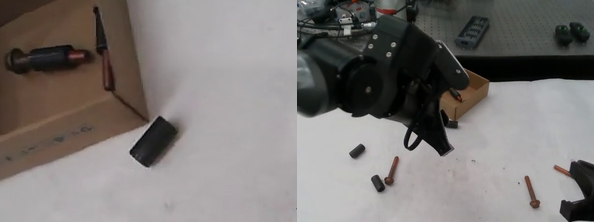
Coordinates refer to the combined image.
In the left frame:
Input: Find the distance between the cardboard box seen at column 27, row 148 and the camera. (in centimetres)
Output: Maybe 32.8 cm.
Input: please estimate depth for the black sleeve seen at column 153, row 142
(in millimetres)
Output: Approximately 312 mm.
